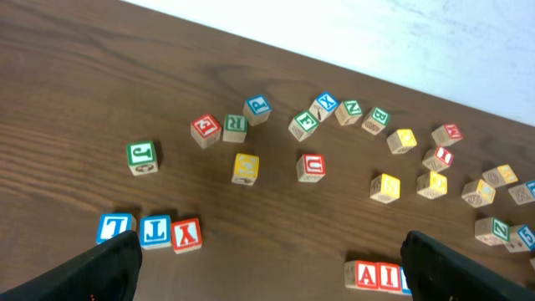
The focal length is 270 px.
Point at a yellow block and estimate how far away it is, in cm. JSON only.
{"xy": [390, 183], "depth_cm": 39.2}
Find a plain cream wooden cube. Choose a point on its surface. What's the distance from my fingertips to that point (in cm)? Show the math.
Where the fingertips would meet: at (266, 246), depth ≈ 9.5 cm
Plain cream wooden cube: at (491, 231), depth ≈ 40.0 cm
Ahead = object depth − fingertip depth = 40.0 − 9.5 = 30.5 cm
Right of the fingertips ≈ 33.1 cm
Down from the fingertips ≈ 8.6 cm
Total distance = √(ahead² + right² + down²) = √(30.5² + 33.1² + 8.6²) = 45.8 cm
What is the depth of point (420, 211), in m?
0.421
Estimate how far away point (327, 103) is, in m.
0.431
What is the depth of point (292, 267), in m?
0.338
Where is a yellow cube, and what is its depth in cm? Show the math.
Location: (247, 161)
Edges: (243, 184), (248, 154)
Size in the image = √((248 − 243)² + (184 − 154)²) = 30 px
True size ≈ 4.0 cm
Distance = focal length × true size / size in the image = 270 × 4.0 / 30 = 36.0 cm
